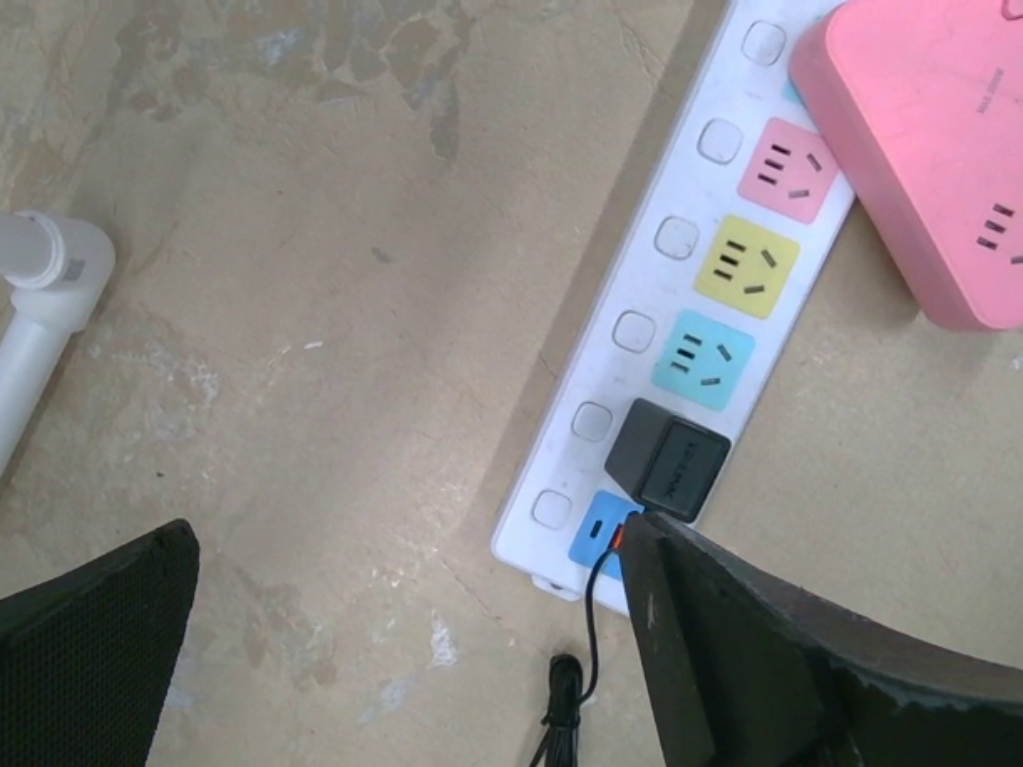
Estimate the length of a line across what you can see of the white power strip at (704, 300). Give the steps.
True size: about 7.7 cm
Edges: (617, 261), (786, 337)
Size in pixels = sqrt((786 - 617)^2 + (337 - 261)^2) = 185 px
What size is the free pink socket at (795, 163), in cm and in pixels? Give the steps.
True size: about 3.3 cm
Edges: (774, 210), (810, 132)
Size in pixels = sqrt((810 - 774)^2 + (210 - 132)^2) = 86 px
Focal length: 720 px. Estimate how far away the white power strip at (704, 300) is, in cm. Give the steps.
Distance from the camera = focal length * true size / size in pixels = 720 * 7.7 / 185 = 30.0 cm
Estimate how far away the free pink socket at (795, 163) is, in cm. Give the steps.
Distance from the camera = focal length * true size / size in pixels = 720 * 3.3 / 86 = 27.6 cm
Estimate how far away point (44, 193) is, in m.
0.351
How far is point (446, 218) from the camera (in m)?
0.334
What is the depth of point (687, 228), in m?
0.294
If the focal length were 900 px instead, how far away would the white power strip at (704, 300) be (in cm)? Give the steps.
Distance from the camera = focal length * true size / size in pixels = 900 * 7.7 / 185 = 37.5 cm
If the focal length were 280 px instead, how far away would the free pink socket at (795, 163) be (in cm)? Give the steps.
Distance from the camera = focal length * true size / size in pixels = 280 * 3.3 / 86 = 10.7 cm
